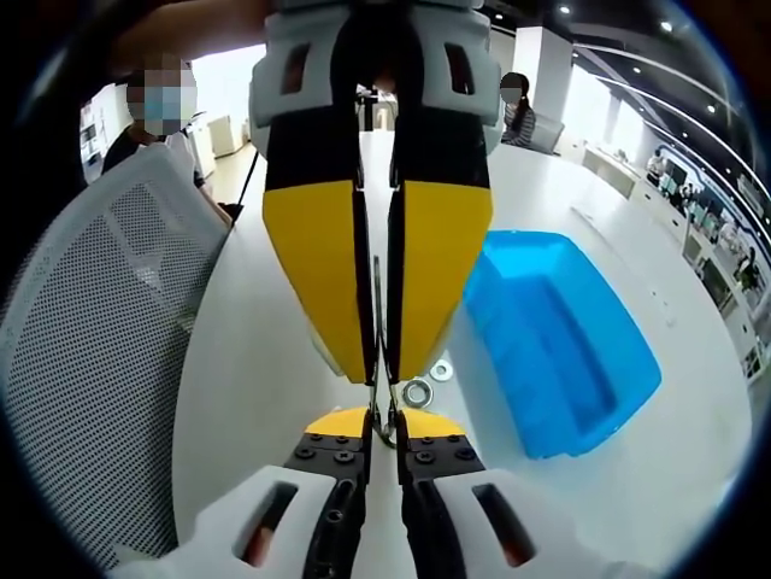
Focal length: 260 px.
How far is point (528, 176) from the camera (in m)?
0.46
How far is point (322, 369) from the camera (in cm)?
15.9
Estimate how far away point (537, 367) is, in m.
0.12
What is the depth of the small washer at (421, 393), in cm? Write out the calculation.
Physical size ≈ 1.9 cm
Edge pixels: (402, 393), (433, 393)
Apparent size = 433 - 402 = 31 px
Distance = focal length · physical size / apparent size = 260 · 1.9 / 31 = 15.9 cm
